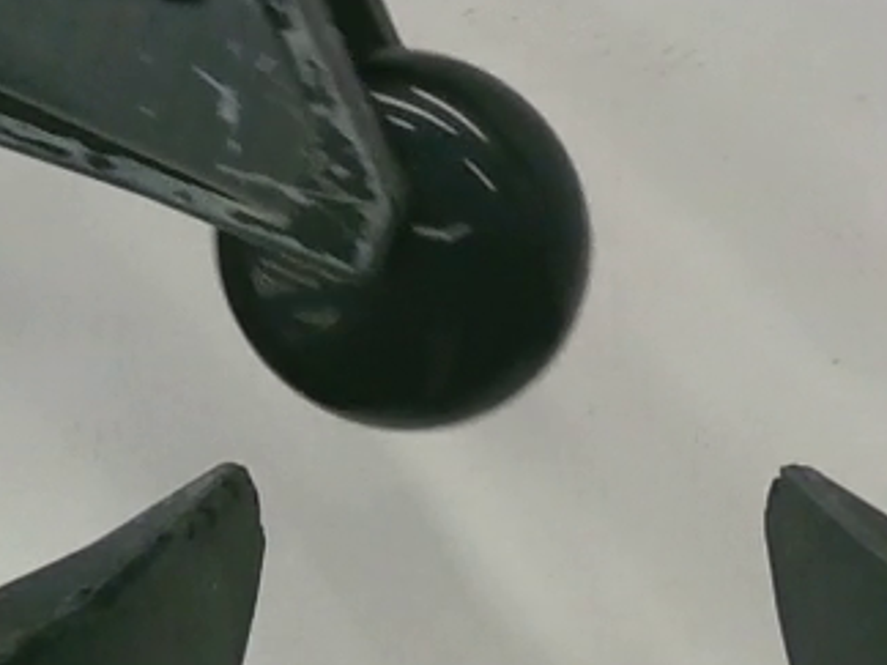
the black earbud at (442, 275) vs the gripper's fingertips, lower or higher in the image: higher
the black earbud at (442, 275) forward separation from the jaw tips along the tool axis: 0.3 in
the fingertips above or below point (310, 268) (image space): below
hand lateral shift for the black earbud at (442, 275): 0.3 in left
